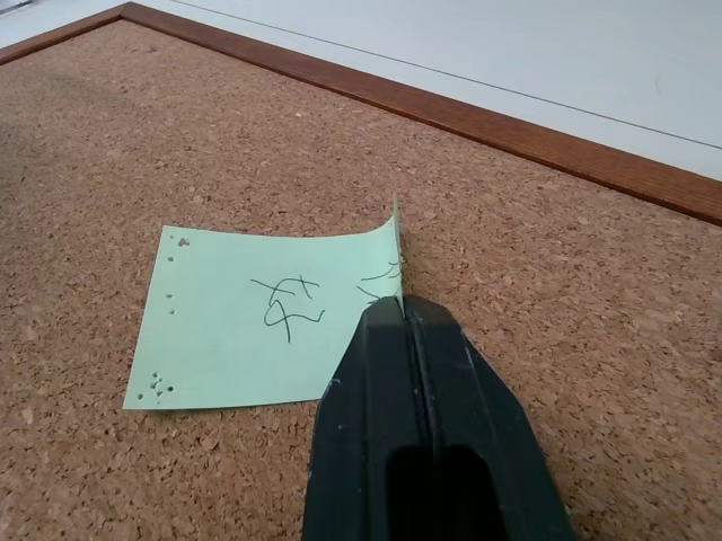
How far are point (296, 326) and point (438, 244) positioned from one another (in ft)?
0.15

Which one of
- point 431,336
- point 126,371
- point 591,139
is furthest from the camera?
point 591,139

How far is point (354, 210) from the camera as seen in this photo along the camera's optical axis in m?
0.14

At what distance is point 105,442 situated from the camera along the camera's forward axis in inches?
3.72

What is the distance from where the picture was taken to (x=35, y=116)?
20.0 centimetres

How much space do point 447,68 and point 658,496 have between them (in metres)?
0.19

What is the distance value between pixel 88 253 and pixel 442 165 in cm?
11.5

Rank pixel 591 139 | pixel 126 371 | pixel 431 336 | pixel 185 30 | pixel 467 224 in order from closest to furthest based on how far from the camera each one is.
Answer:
1. pixel 431 336
2. pixel 126 371
3. pixel 467 224
4. pixel 591 139
5. pixel 185 30

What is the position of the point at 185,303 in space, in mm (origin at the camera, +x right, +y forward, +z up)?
(-44, 118, -9)

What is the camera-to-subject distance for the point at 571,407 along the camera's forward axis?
9.0 centimetres

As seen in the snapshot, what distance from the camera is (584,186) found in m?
0.13

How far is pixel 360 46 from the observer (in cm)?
23.1

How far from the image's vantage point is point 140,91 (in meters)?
0.21

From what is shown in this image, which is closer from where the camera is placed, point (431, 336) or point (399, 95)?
point (431, 336)

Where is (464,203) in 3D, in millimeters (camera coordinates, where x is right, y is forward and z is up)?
(34, 134, 20)

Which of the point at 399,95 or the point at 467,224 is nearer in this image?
the point at 467,224

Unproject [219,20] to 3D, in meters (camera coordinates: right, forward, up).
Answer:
(-0.084, 0.280, 0.159)

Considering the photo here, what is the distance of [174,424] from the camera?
9.6 cm

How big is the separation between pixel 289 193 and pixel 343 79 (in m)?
0.08

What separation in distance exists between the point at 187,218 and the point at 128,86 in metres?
0.11

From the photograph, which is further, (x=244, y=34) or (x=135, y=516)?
(x=244, y=34)

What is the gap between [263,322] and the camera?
111 millimetres

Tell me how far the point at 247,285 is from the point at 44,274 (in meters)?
0.06
